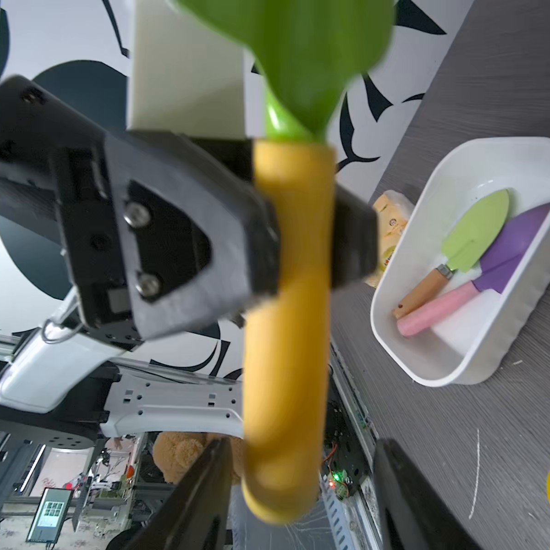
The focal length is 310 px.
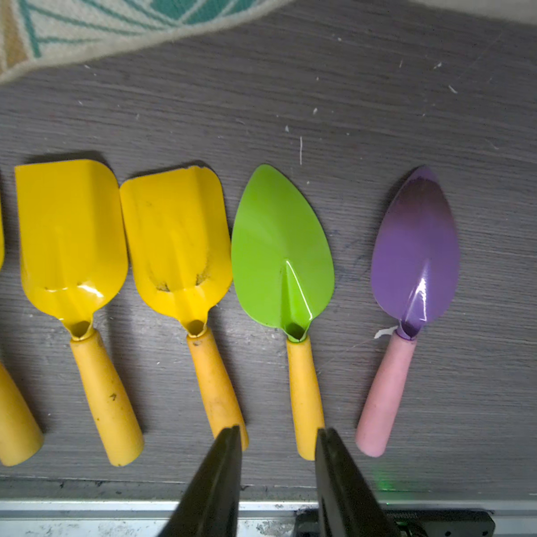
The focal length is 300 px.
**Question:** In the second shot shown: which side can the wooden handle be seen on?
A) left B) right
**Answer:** A

